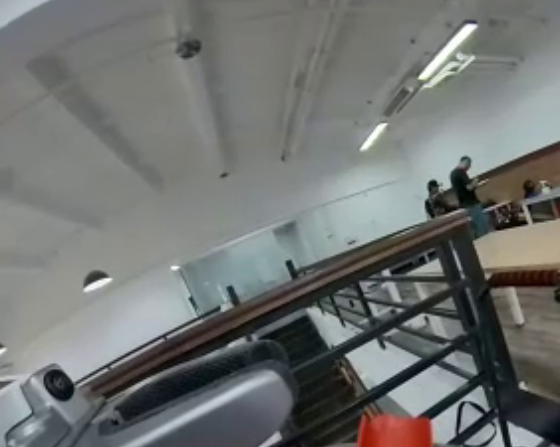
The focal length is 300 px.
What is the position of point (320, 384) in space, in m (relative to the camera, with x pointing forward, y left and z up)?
(4.885, -0.586, -2.837)

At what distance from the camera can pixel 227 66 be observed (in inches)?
146.48

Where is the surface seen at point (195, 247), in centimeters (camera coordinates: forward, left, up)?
(671.0, 178.7, -46.2)

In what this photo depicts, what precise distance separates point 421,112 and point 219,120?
12.982ft

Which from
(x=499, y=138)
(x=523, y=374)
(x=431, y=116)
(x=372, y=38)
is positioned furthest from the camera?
(x=431, y=116)

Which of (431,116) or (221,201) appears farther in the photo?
(221,201)

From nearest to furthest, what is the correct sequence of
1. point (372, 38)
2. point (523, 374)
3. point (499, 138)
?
point (523, 374)
point (372, 38)
point (499, 138)

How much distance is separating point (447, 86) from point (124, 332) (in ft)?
26.365

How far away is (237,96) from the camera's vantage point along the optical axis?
14.392 ft

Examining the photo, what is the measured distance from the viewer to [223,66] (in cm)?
370.2

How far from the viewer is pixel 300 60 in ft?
12.492

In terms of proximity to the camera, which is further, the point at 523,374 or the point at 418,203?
the point at 418,203

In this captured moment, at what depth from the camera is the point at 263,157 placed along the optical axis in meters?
6.752

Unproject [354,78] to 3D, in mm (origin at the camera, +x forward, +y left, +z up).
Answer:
(4435, -976, 2207)

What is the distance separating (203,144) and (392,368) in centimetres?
469.7

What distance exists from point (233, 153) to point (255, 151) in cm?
46.3

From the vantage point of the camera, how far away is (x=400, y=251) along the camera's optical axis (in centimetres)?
83.9

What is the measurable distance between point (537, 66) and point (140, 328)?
27.658 ft

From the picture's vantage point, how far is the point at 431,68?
3459 mm

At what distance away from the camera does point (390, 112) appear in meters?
4.593

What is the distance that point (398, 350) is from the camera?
212.1 cm

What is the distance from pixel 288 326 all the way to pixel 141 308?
319.0 cm

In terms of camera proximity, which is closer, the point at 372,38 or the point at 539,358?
the point at 539,358
